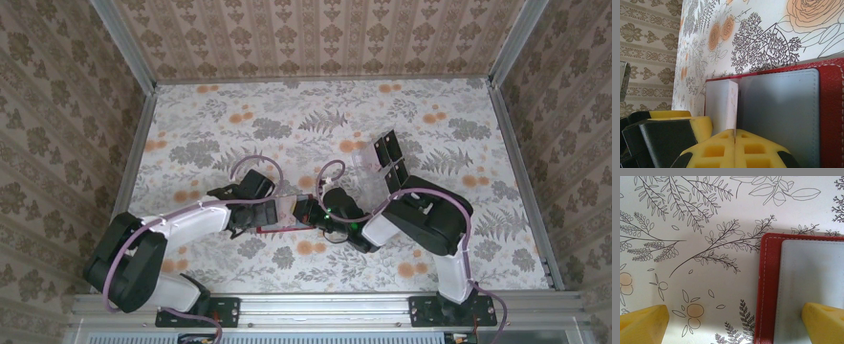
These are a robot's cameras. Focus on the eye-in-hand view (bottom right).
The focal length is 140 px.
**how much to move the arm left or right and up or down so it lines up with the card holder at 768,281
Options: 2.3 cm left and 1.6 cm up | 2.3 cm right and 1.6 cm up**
2.3 cm right and 1.6 cm up

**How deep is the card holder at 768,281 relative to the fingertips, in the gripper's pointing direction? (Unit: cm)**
1.1 cm.

